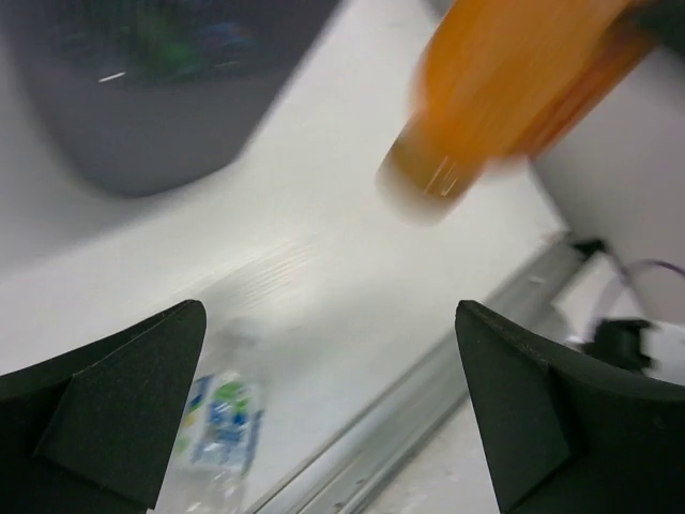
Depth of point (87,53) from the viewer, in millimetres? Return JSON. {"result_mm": 221}
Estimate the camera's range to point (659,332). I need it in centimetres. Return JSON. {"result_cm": 45.1}
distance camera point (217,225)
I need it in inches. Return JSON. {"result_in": 17.7}
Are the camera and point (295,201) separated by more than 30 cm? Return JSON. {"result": true}
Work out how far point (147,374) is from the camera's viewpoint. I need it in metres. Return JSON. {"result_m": 0.107}
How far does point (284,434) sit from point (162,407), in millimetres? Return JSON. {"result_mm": 331}
